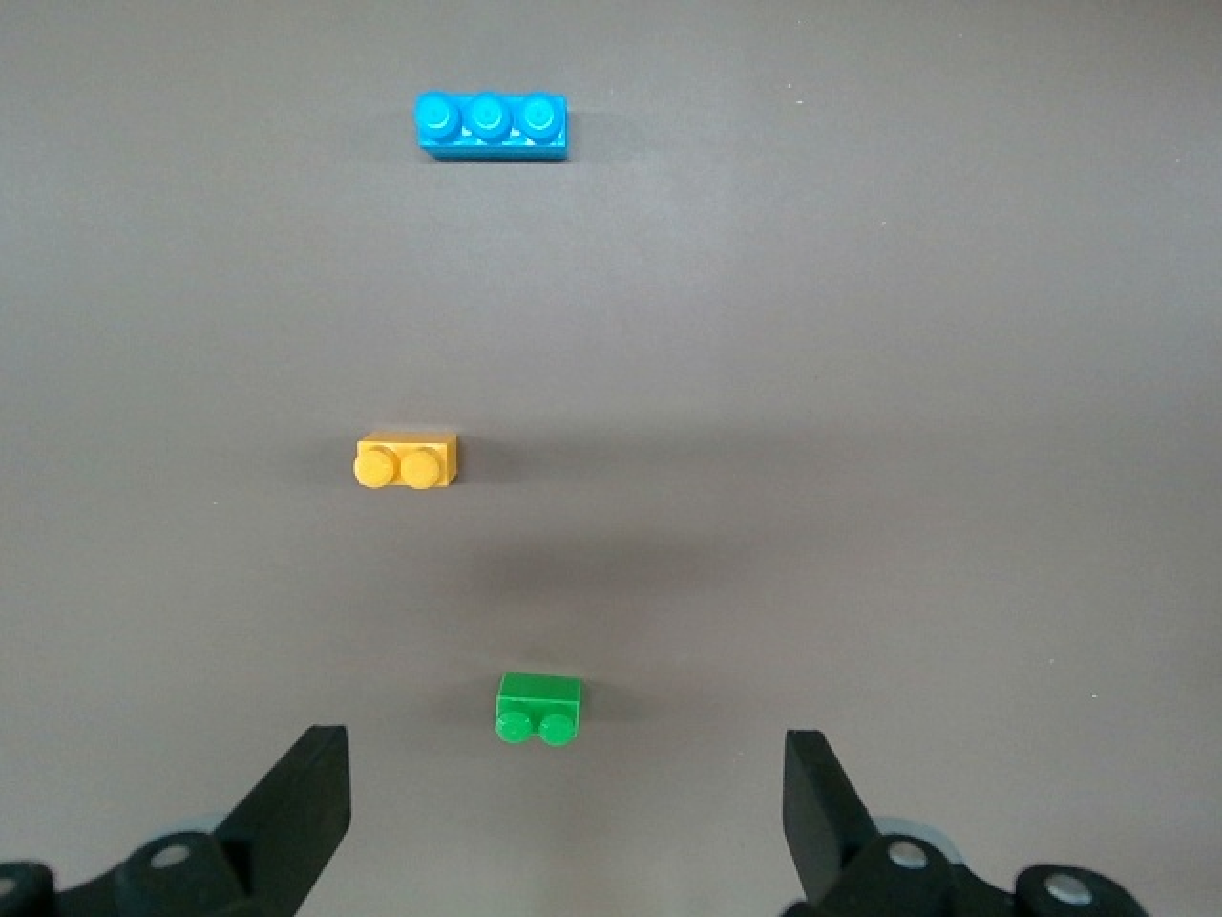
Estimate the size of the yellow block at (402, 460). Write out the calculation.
True size ≈ 6.7 cm
Edge pixels: (356, 460), (457, 460)
Size in the image = 457 - 356 = 101 px
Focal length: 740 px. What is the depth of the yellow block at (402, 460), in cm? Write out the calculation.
Depth = focal length · true size / size in the image = 740 · 6.7 / 101 = 49.1 cm
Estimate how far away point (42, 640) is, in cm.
57.4
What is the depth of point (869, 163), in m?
0.52
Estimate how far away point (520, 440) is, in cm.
55.3
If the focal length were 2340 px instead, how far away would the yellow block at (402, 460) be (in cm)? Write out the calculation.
Depth = focal length · true size / size in the image = 2340 · 6.7 / 101 = 155.2 cm
